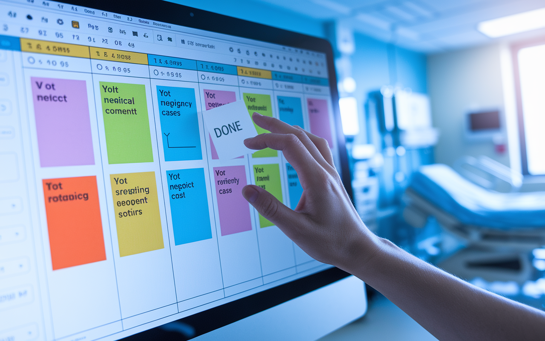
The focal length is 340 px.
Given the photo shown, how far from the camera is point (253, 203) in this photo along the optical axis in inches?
16.5

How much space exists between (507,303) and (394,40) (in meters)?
3.33

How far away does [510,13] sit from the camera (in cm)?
275

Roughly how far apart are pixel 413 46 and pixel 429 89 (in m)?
0.67

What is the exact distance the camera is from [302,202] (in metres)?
0.47

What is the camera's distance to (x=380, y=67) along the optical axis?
3.30 meters

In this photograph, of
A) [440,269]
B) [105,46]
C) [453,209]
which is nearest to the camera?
[105,46]

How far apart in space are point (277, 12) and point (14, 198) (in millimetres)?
2326

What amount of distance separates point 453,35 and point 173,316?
3775mm

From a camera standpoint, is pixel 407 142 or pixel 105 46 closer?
pixel 105 46

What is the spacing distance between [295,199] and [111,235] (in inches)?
10.4

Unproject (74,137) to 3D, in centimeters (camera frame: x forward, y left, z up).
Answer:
(33, 19, 3)

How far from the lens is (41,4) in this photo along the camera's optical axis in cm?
33

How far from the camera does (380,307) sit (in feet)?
2.49

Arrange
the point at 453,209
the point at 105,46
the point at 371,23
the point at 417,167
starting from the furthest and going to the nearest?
the point at 417,167 → the point at 371,23 → the point at 453,209 → the point at 105,46

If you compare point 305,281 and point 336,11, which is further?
point 336,11

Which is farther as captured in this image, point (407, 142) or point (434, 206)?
point (407, 142)

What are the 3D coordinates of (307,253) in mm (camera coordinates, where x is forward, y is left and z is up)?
(485, -50, -120)

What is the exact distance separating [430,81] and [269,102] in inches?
162

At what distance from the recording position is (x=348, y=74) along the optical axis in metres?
2.66

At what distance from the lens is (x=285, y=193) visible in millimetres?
500

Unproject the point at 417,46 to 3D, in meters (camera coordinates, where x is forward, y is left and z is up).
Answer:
(3.65, -1.56, 1.34)

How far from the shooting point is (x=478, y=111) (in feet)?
11.9
